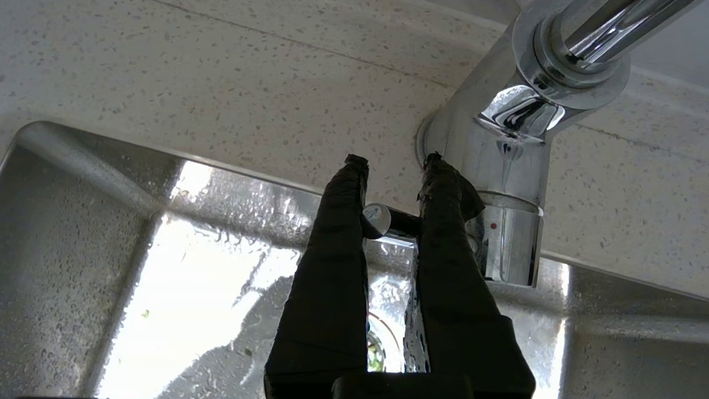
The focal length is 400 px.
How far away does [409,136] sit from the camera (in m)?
0.26

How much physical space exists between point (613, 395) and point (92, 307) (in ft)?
1.61

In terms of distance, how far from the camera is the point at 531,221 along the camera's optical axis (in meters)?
0.17

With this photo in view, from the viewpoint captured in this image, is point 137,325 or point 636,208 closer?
point 636,208

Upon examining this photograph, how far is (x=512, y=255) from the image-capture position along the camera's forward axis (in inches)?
6.69

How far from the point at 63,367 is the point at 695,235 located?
1.653 feet

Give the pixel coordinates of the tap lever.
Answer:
[378, 219]

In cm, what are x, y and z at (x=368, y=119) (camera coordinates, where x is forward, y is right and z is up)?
(25.4, 0.9, 5.1)

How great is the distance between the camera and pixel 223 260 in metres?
0.44

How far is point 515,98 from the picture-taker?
0.16 metres

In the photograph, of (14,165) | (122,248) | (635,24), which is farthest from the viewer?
(122,248)

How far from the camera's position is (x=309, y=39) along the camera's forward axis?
259 millimetres

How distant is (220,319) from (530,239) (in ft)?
1.17

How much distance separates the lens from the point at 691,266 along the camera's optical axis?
0.885 ft

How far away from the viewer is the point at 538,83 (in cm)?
14.8

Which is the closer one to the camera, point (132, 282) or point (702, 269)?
point (702, 269)

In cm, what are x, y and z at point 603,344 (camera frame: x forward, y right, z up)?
(39.7, 24.7, -14.4)

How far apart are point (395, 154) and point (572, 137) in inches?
5.07
